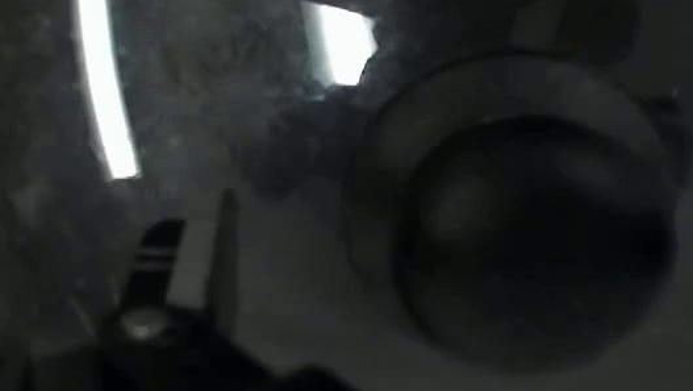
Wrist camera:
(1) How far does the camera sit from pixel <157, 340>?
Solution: It's 11.3 cm away.
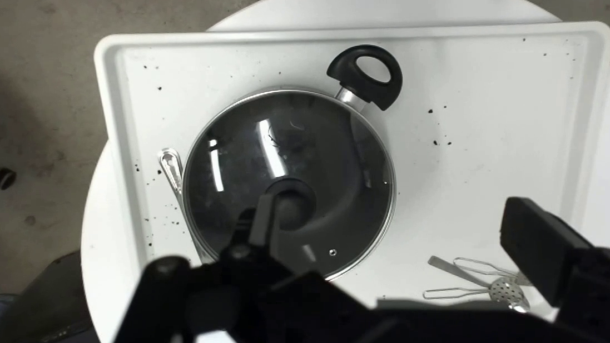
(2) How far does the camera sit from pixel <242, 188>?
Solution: It's 54.3 cm away.
